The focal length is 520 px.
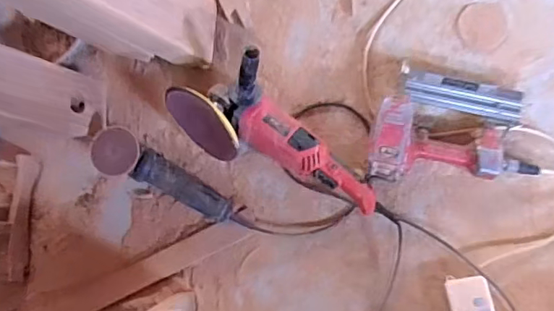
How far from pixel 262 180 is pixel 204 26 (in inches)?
13.15

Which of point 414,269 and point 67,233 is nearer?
point 414,269

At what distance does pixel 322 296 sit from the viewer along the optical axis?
1030 millimetres

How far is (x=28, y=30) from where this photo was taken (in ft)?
4.052

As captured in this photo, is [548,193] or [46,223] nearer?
[548,193]

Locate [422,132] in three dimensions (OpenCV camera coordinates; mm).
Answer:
(279, -43, 994)

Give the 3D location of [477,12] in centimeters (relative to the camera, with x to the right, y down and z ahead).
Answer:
(39.9, -28.3, 103.4)

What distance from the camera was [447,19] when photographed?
1.061m

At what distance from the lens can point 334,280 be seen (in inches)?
40.38

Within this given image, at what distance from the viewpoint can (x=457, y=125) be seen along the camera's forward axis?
1.045 meters

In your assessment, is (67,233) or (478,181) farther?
(67,233)

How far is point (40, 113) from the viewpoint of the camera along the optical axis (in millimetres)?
1039

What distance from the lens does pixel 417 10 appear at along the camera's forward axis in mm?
1069

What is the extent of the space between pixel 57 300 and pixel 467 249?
32.92 inches

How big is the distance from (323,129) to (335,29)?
212 mm

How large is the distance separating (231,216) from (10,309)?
0.545 meters

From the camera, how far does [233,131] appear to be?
0.970m

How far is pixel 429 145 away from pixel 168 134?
0.539 metres

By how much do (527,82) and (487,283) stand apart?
1.332ft

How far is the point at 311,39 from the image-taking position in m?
1.094

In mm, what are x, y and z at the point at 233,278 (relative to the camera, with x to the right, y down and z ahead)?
(-89, 254, 1061)
